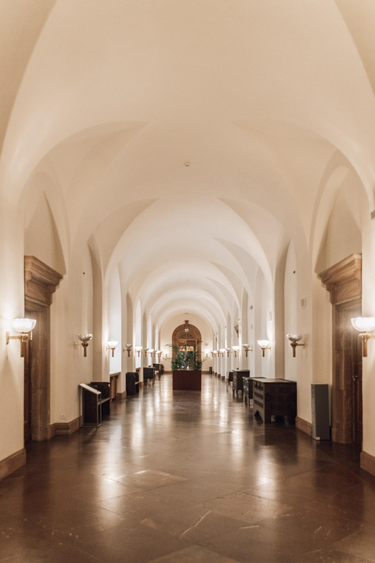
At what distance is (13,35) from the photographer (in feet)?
14.7

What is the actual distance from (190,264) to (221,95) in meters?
13.4

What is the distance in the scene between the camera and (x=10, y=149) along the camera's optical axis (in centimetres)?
544

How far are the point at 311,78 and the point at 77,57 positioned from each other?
248 centimetres

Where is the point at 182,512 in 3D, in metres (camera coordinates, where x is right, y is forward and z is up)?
(-0.04, 4.31, -2.01)

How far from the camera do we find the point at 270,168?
8.18 meters

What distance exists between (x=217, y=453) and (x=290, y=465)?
3.84 feet

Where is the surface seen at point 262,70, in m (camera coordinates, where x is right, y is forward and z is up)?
(0.84, 5.55, 2.36)

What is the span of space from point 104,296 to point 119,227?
1.75m

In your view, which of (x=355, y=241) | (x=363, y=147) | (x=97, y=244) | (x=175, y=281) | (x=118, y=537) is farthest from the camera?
(x=175, y=281)

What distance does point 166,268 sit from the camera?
19.9 metres

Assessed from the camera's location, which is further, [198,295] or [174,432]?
[198,295]

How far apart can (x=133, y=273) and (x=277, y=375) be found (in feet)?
22.4

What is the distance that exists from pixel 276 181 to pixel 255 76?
2929 millimetres

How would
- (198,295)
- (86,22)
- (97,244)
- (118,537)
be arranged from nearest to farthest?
(118,537)
(86,22)
(97,244)
(198,295)

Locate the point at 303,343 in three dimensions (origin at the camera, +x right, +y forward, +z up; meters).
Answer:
(2.12, 9.09, -1.13)

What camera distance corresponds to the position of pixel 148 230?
1331cm

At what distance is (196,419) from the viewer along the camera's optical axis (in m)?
10.5

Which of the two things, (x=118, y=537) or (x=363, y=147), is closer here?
(x=118, y=537)

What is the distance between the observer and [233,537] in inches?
147

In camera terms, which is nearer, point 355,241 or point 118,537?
point 118,537

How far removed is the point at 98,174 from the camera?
326 inches

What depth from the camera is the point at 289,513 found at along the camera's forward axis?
4.30 metres
